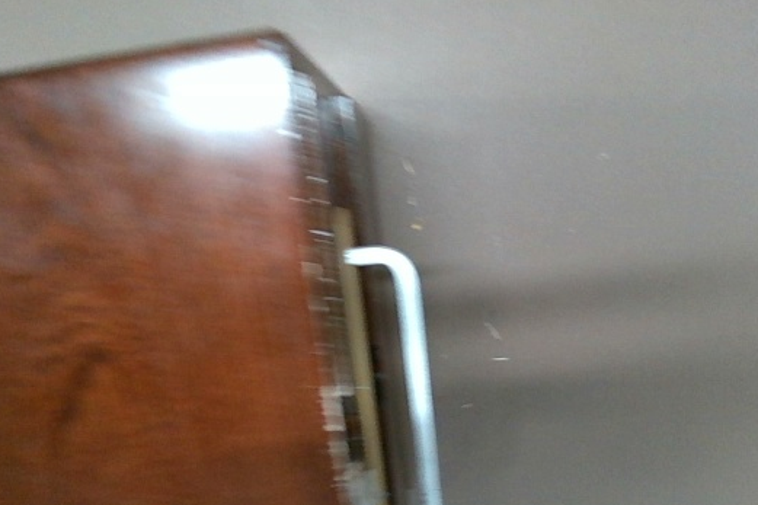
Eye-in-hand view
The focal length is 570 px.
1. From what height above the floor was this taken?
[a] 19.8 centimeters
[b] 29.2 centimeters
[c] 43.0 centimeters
[c] 43.0 centimeters
